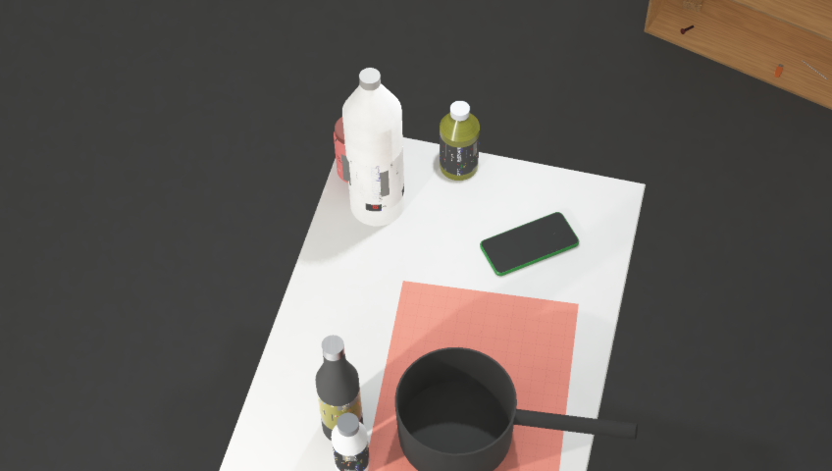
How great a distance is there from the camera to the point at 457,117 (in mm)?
2140

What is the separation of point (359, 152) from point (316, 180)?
1296mm

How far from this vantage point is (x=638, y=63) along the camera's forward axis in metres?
3.54

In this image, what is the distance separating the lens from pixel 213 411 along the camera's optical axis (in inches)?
117.24

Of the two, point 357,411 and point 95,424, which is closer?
point 357,411

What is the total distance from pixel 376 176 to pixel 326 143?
1.33m

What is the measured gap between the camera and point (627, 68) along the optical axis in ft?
11.57

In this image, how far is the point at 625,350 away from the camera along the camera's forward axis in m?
3.05

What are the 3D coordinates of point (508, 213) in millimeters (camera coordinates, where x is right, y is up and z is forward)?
(149, 35, 2207)

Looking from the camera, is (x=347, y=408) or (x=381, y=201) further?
(x=381, y=201)

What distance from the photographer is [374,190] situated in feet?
6.95

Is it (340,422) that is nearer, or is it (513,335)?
(340,422)

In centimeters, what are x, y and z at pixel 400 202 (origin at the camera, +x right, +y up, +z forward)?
(-2.4, 5.2, 218.2)

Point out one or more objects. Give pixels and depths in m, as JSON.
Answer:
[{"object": "pot", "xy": [471, 413], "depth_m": 1.997}, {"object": "phone", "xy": [529, 243], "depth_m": 2.162}]

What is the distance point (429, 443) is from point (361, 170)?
1.393 feet

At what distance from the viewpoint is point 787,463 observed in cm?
288.9

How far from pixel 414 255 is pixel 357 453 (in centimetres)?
39.4

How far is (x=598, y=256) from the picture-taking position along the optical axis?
215.7 cm
